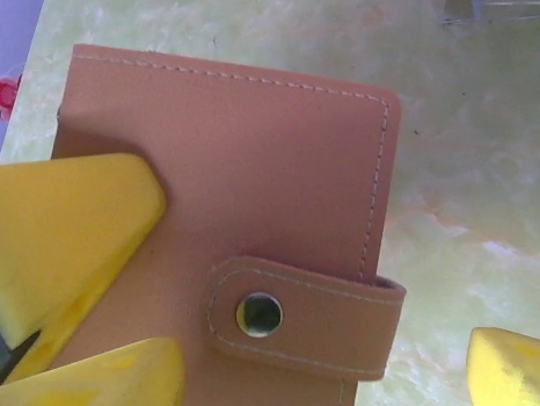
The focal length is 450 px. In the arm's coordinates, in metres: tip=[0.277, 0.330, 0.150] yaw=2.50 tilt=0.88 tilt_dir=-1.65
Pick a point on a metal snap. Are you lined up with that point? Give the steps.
Metal snap: at (257, 314)
Going straight down, the gripper lands at: (336, 351)
Gap right in the image ≈ -0.012 m
Gap up in the image ≈ 0.007 m
Image right, in the arm's axes = (cos(yaw), sin(yaw)) = (cos(2.50), sin(2.50)) = (-0.801, 0.598)
Image up, in the arm's axes = (-sin(yaw), cos(yaw)) = (-0.598, -0.801)
Move = gap right × image right + gap up × image up = -0.012 × (-0.801, 0.598) + 0.007 × (-0.598, -0.801) = (0.005, -0.013) m
Target = tip + move = (0.277, 0.330) + (0.005, -0.013) = (0.282, 0.317) m
Distance to move = √(0.005² + (-0.013)²) = 0.014 m
Lined up (within 0.02 m)? 0.014 < 0.02, so yes
